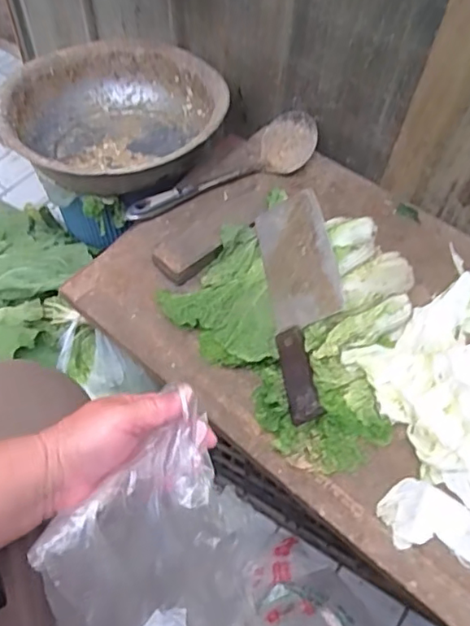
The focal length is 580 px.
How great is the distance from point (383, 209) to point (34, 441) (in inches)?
23.08

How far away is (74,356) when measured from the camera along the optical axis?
0.787 m

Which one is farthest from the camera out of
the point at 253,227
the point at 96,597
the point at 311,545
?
the point at 311,545

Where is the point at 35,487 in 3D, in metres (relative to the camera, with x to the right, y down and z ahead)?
(-0.130, 0.113, 0.380)

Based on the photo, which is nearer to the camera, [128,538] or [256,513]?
[128,538]

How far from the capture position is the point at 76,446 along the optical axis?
388mm

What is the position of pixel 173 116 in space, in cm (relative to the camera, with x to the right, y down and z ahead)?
(-10.2, -32.6, 94.3)

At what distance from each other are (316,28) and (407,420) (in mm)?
511

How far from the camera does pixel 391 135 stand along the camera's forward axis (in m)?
0.798

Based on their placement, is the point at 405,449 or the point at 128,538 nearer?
the point at 128,538

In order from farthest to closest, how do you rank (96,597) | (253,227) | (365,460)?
(253,227) > (365,460) > (96,597)

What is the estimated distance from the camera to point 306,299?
671mm

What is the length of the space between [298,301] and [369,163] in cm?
29.5

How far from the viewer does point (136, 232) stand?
794 millimetres

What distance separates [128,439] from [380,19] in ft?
1.907

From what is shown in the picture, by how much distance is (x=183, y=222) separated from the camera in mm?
799

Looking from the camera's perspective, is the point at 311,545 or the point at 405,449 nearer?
the point at 405,449

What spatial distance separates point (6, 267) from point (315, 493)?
574 millimetres

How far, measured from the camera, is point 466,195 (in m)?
0.794

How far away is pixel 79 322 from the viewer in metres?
0.812

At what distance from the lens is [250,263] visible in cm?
74.6

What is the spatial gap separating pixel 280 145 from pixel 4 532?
659mm

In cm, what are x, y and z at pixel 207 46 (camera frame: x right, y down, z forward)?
(-4.2, -41.5, 87.9)
